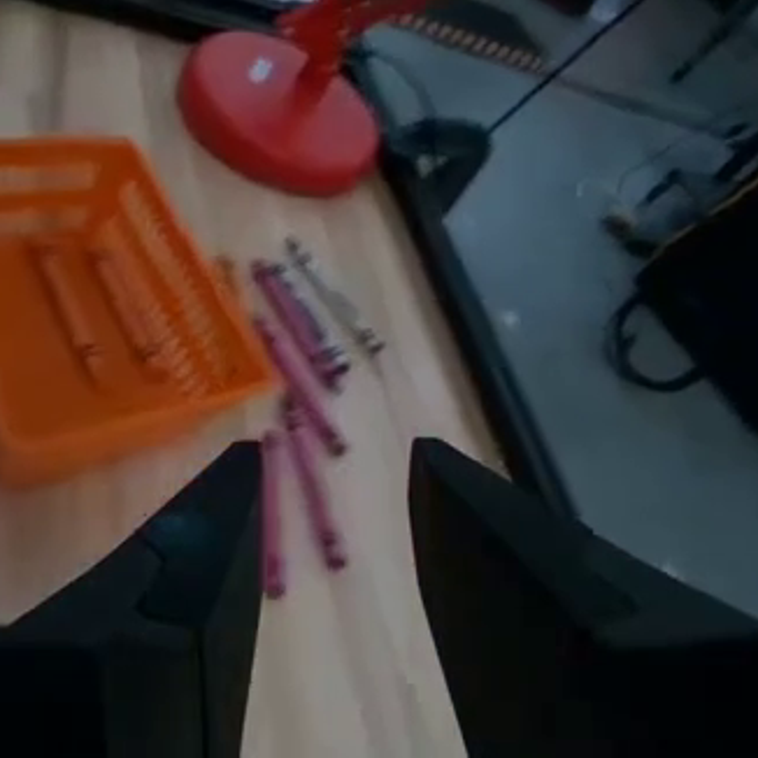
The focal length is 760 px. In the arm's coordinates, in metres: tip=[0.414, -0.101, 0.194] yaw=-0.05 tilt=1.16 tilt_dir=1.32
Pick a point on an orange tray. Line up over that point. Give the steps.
Orange tray: at (17, 201)
Spot straight below the gripper: below the image
Gap right in the image ≈ -0.070 m
Gap up in the image ≈ 0.232 m
Image right, in the arm's axes = (cos(yaw), sin(yaw)) = (cos(-0.05), sin(-0.05)) = (0.999, -0.050)
Image up, in the arm's axes = (-sin(yaw), cos(yaw)) = (0.050, 0.999)
Move = gap right × image right + gap up × image up = -0.070 × (0.999, -0.050) + 0.232 × (0.050, 0.999) = (-0.058, 0.235) m
Target = tip + move = (0.414, -0.101) + (-0.058, 0.235) = (0.356, 0.134) m
Distance to move = √((-0.058)² + 0.235²) = 0.242 m
Lined up to begin with (within 0.02 m)? 0.242 ≥ 0.02, so no
